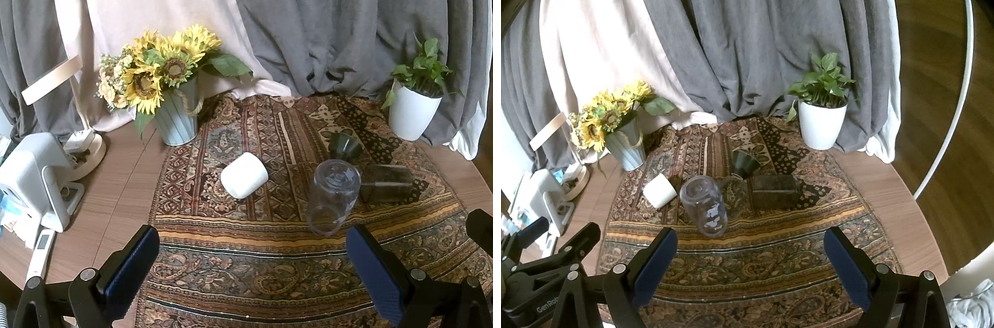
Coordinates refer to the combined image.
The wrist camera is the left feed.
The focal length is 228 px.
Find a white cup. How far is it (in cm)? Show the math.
Pixel: (244, 175)
Opposite edges: (226, 190), (261, 162)
Apparent size = sqrt((261 - 226)^2 + (190 - 162)^2) = 45 px
Physical size ≈ 7.9 cm
Depth = focal length * physical size / apparent size = 228 * 7.9 / 45 = 40.0 cm
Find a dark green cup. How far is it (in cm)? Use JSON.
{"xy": [344, 144], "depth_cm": 43.5}
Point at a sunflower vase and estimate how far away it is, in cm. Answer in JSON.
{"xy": [177, 114], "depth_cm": 47.7}
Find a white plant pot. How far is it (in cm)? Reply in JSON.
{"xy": [412, 114], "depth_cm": 45.1}
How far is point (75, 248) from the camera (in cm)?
33.5
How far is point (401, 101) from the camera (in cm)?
45.7
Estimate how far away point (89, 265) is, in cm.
31.3
